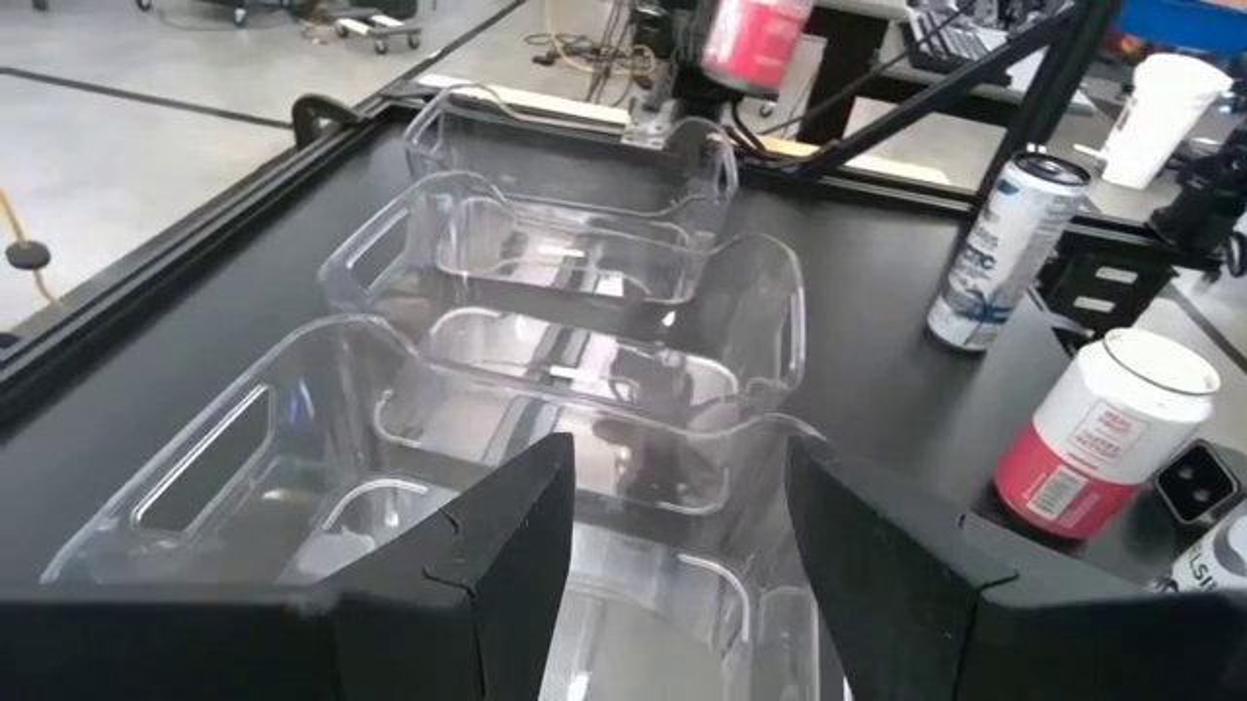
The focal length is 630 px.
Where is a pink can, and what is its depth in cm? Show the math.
Pixel: (1127, 405)
Opposite edges: (1021, 517), (1179, 345)
Span in the image = √((1179 − 1021)² + (517 − 345)²) = 234 px
Real span ≈ 12.7 cm
Distance from the camera = focal length × real span / span in the image = 630 × 12.7 / 234 = 34.2 cm
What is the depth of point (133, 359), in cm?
40.9
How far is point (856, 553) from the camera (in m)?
0.081
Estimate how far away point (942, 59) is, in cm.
109.6
